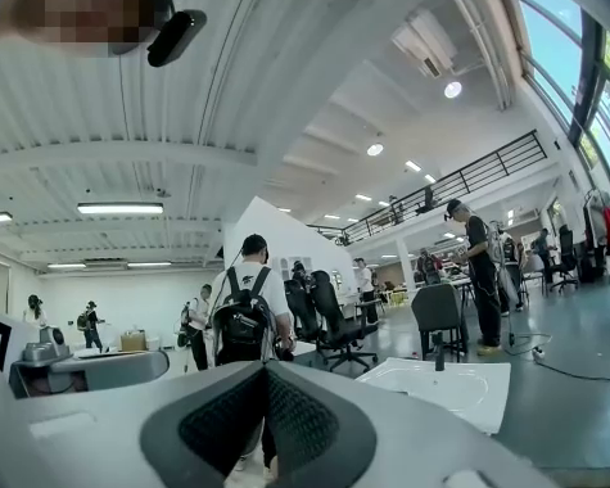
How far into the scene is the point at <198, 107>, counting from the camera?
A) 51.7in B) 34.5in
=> A
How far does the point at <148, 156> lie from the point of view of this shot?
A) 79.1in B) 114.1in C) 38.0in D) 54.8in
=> D
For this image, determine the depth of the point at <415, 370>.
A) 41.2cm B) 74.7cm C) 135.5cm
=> B
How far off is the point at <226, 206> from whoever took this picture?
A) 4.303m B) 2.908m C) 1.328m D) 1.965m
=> B
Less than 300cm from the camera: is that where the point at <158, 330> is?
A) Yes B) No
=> B
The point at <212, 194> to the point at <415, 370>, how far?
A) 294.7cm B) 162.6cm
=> A
